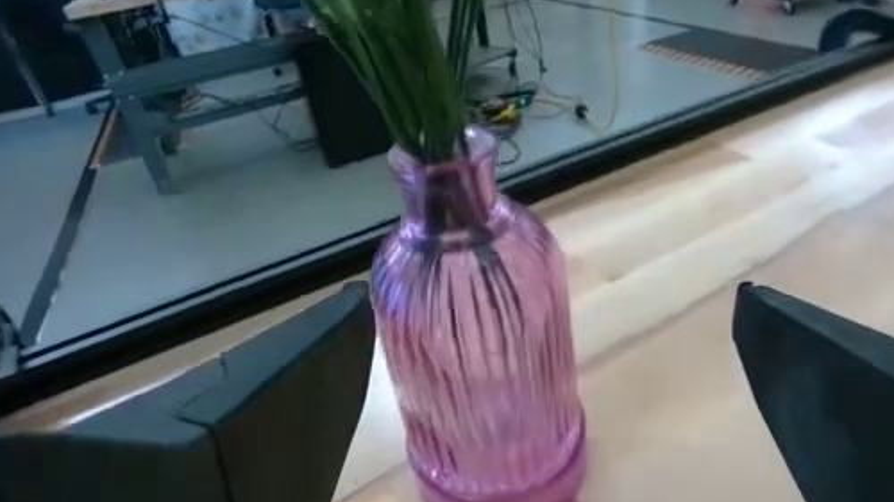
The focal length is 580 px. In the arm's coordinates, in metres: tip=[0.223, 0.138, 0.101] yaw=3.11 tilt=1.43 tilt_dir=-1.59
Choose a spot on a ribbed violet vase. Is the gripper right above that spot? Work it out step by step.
Ribbed violet vase: pixel (471, 283)
Going straight down, the gripper lands: below the image
Error right in the image ~ -0.021 m
Error up in the image ~ 0.040 m
Image right, in the arm's axes = (cos(yaw), sin(yaw)) = (cos(3.11), sin(3.11)) = (-1.000, 0.032)
Image up, in the arm's axes = (-sin(yaw), cos(yaw)) = (-0.032, -1.000)
Move = error right * image right + error up * image up = -0.021 * (-1.000, 0.032) + 0.040 * (-0.032, -1.000) = (0.020, -0.041) m
New position = tip + move = (0.223, 0.138) + (0.020, -0.041) = (0.243, 0.097) m
Length of the move = sqrt(0.020**2 + (-0.041)**2) = 0.046 m
Lined up (within 0.02 m)? 0.046 >= 0.02, so no
